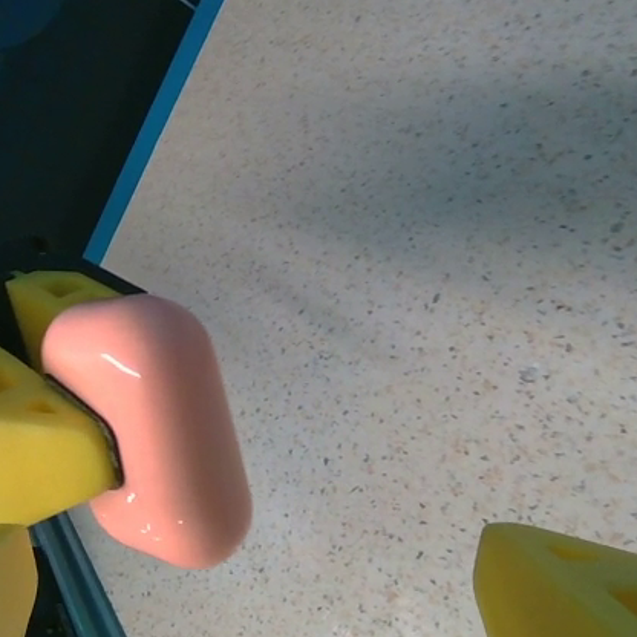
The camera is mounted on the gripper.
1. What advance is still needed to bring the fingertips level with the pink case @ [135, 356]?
2.9 cm
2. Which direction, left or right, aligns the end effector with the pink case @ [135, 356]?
left
